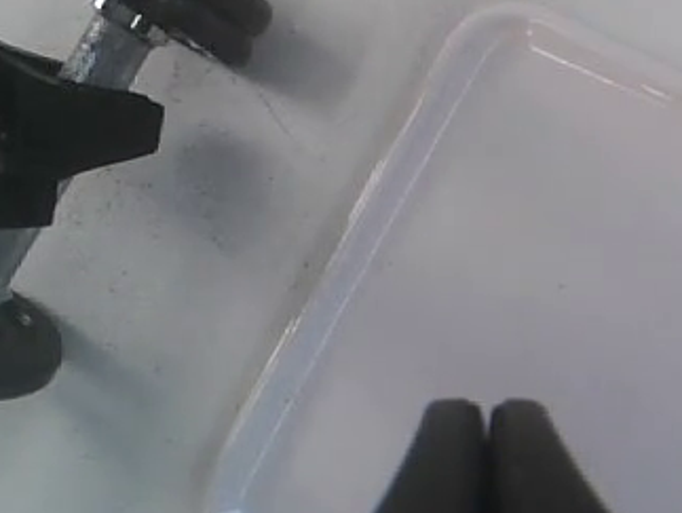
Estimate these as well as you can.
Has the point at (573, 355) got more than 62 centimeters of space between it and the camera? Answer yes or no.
no
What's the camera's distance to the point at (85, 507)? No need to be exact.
Close to 47 centimeters.
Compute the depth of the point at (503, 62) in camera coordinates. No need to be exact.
About 45 centimeters.
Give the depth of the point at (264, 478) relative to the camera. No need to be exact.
The point at (264, 478) sits about 45 centimeters away.
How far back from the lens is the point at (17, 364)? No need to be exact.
Roughly 44 centimeters from the viewpoint.
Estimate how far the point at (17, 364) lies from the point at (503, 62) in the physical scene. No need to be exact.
Straight line: 24 centimeters.
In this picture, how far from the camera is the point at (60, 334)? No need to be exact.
Somewhere near 49 centimeters.
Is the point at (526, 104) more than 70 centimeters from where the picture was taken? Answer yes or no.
no
